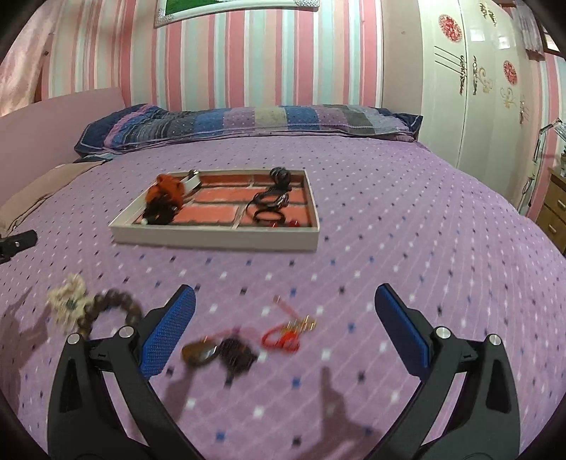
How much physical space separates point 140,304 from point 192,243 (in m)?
0.113

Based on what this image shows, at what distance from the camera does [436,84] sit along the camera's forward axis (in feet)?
2.848

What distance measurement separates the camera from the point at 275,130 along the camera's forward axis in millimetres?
1020

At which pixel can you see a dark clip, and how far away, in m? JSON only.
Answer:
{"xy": [237, 355], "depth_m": 0.145}

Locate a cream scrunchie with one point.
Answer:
(67,301)

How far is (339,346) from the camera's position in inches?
6.51

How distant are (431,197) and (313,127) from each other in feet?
2.514

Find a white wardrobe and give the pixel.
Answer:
(474,88)

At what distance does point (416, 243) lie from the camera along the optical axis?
0.289 m

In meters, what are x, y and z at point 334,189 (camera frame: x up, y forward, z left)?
(0.077, 0.458, -0.113)

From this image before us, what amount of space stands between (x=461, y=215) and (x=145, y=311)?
57.6 cm

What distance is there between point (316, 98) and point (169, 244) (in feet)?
5.387

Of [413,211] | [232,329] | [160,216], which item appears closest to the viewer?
[232,329]

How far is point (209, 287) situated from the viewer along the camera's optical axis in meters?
0.226

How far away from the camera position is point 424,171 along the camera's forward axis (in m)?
0.595

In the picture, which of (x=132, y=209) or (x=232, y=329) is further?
(x=132, y=209)

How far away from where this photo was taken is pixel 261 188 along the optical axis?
0.458 metres

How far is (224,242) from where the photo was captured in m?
0.280

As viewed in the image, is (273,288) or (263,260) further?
(263,260)

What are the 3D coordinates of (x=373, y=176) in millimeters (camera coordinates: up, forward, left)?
(131, 535, -242)

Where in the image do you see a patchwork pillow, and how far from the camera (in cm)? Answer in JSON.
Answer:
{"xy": [248, 122], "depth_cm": 101.4}

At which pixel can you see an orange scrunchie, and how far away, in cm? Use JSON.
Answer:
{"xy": [166, 191], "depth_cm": 35.4}

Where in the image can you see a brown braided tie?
(113, 304)
